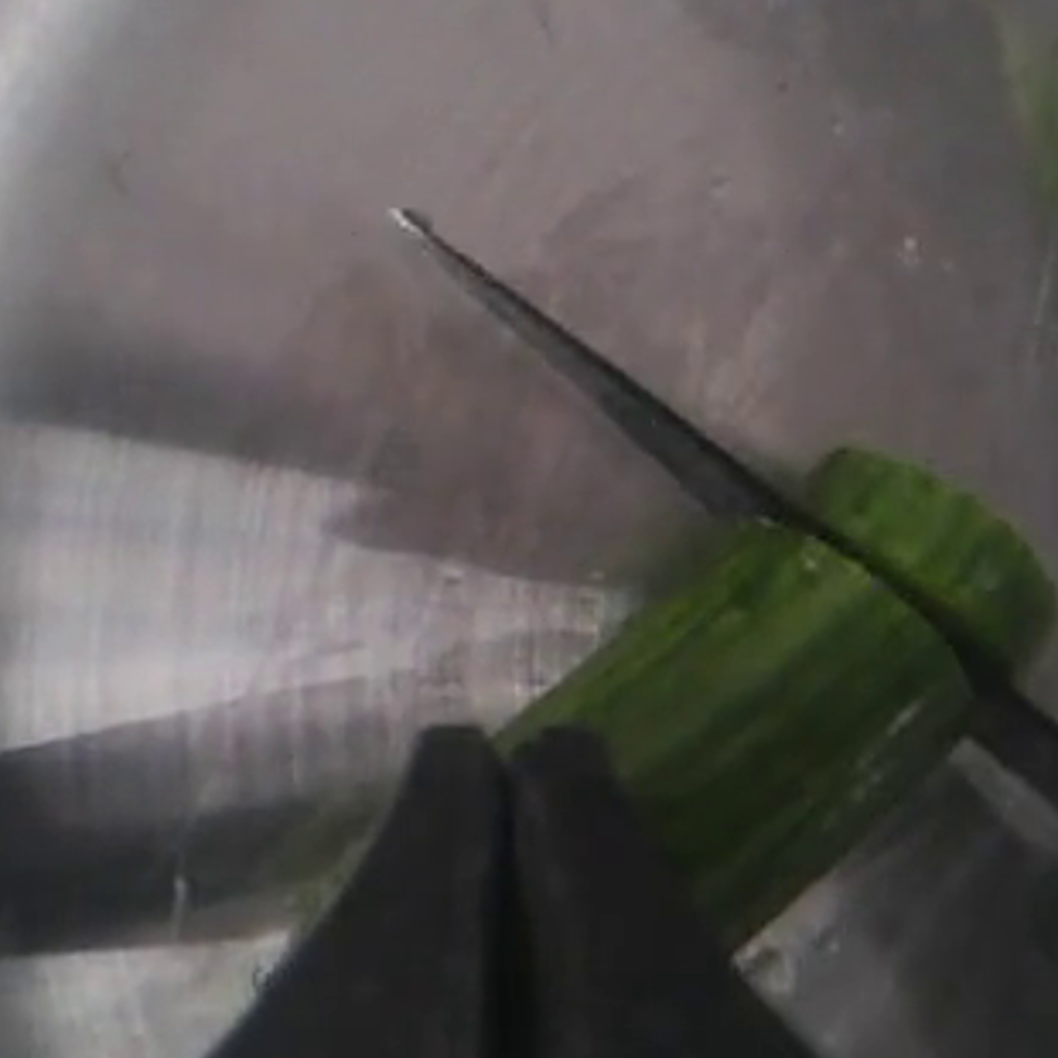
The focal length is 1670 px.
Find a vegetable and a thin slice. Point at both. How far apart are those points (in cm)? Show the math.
Vegetable: at (766, 691), depth ≈ 12.7 cm
Thin slice: at (947, 544), depth ≈ 13.4 cm
Offset in the image plane ≈ 1.9 cm
Depth offset = 13.4 - 12.7 = 0.7 cm
Total distance = √(offset in the image plane² + depth offset²) = √(1.9² + 0.7²) = 2.0 cm
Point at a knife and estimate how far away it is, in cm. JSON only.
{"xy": [588, 390], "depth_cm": 15.3}
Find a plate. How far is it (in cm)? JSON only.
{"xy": [80, 76], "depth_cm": 14.7}
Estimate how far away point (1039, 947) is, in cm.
16.1
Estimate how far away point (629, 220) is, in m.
0.155
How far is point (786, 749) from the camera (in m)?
0.126
